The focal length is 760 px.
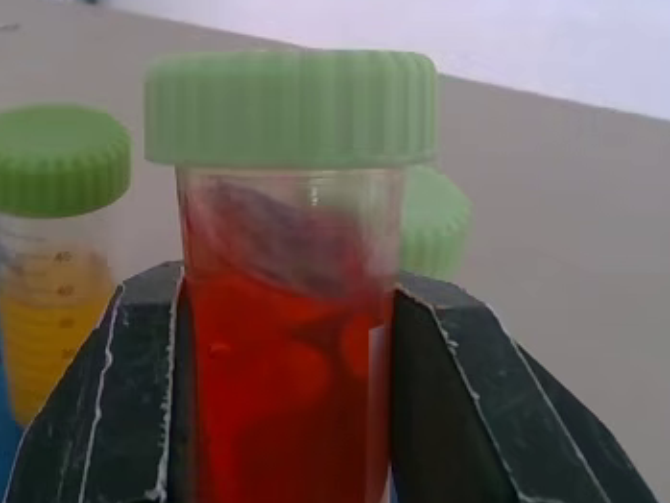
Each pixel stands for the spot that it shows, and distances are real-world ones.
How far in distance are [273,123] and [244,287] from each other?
0.018 metres

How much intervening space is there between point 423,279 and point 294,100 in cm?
3.1

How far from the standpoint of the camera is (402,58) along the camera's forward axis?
3.04 inches

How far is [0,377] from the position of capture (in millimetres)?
184

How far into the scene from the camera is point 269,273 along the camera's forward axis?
8.0cm

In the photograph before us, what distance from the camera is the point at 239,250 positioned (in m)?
0.080

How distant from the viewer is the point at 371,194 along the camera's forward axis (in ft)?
0.262

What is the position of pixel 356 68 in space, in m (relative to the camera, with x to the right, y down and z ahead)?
(0.002, -0.018, 0.074)

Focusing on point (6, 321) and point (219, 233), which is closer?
point (219, 233)

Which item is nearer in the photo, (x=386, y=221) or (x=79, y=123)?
(x=386, y=221)

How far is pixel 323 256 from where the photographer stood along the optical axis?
80mm

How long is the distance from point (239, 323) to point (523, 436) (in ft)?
0.102

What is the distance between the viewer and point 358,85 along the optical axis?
0.244ft

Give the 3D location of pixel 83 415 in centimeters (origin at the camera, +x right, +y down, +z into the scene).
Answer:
(-2.1, 1.4, 6.3)

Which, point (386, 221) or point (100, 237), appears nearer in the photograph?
point (386, 221)

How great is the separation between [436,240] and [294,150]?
0.246ft

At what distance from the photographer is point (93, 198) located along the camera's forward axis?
14.9cm
